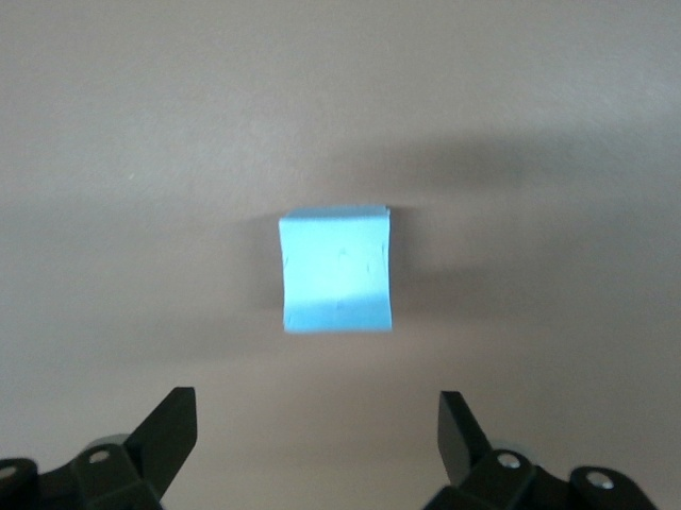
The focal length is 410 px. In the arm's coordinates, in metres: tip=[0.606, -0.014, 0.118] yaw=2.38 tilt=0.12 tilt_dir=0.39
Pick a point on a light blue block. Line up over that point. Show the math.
Light blue block: pixel (334, 247)
Going straight down, the gripper lands at: (337, 315)
Gap right in the image ~ 0.003 m
Gap up in the image ~ 0.057 m
Image right, in the arm's axes = (cos(yaw), sin(yaw)) = (cos(2.38), sin(2.38)) = (-0.724, 0.690)
Image up, in the arm's axes = (-sin(yaw), cos(yaw)) = (-0.690, -0.724)
Move = gap right * image right + gap up * image up = 0.003 * (-0.724, 0.690) + 0.057 * (-0.690, -0.724) = (-0.042, -0.039) m
Goal = tip + move = (0.606, -0.014) + (-0.042, -0.039) = (0.564, -0.053) m
Distance to move = sqrt((-0.042)**2 + (-0.039)**2) = 0.057 m
Lined up before moving (within 0.02 m)? 0.057 >= 0.02, so no
